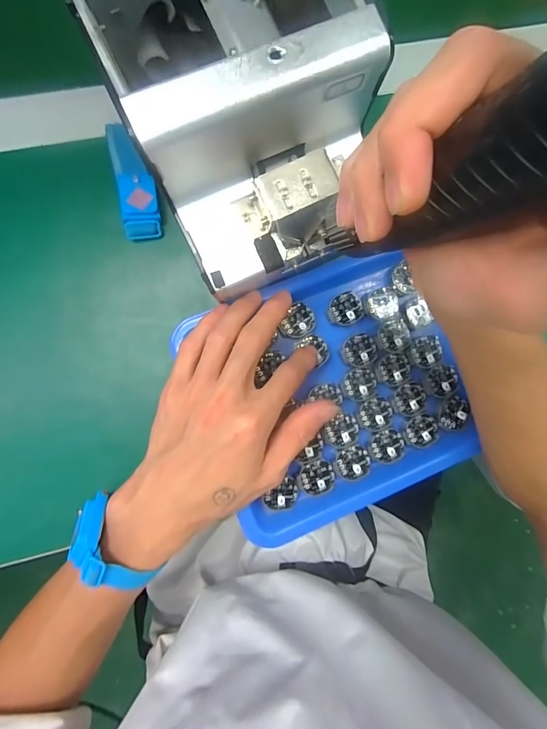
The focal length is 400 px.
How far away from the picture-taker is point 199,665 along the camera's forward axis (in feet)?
0.944

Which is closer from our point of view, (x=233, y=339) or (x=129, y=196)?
(x=233, y=339)

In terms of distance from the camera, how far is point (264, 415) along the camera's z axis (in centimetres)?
24.1

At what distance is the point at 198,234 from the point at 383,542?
0.407 m

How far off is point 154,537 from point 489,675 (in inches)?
8.70

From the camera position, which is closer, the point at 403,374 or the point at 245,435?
the point at 245,435

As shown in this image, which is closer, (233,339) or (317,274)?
(233,339)

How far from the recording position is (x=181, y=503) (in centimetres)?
25.2

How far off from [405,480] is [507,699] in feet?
0.423

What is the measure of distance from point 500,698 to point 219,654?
7.00 inches

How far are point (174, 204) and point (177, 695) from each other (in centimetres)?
30.2

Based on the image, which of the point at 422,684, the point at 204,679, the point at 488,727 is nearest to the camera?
the point at 488,727

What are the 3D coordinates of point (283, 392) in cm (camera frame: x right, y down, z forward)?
(0.7, 1.7, 25.0)

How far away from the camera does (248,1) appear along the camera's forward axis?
187 millimetres

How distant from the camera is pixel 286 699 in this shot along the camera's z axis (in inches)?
9.74

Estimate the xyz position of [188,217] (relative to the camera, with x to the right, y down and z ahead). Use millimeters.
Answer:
(-47, -84, 226)

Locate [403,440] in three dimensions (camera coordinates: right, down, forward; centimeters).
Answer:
(10.1, 5.8, 30.4)

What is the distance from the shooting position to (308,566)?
17.64 inches

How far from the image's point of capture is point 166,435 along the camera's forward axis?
0.840 ft

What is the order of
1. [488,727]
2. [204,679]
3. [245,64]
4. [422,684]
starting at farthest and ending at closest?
[204,679] → [422,684] → [488,727] → [245,64]

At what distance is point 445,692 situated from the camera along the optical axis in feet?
0.767

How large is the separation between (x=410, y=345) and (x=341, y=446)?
0.094 metres

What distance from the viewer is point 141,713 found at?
263 millimetres
